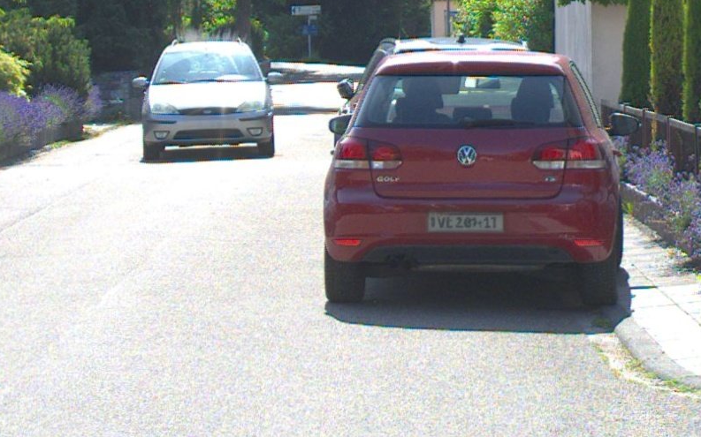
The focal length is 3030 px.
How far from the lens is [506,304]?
18.1 meters

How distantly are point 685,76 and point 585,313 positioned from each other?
6164 millimetres

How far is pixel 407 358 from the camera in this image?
15.0 metres

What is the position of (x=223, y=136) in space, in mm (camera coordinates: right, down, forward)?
(-1640, -1045, 38893)

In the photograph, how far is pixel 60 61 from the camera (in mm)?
47132

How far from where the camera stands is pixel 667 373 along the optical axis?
1472cm

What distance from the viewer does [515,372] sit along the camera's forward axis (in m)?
14.4

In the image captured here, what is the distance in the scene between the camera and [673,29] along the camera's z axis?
27748 millimetres

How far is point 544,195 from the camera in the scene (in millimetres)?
17235

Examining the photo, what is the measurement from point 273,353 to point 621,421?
293 cm

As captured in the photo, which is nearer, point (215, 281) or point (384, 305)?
point (384, 305)

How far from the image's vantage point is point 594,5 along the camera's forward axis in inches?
1310

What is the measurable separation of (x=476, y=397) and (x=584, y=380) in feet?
2.92

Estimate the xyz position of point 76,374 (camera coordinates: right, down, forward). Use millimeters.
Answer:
(-1278, 722, 14166)

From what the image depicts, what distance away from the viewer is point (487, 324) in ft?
54.9

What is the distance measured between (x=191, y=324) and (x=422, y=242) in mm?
1550

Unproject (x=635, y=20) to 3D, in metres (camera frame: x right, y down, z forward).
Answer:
(2.75, -1.90, 29.25)

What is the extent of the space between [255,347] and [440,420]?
9.74 feet

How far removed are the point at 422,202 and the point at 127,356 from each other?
291 centimetres
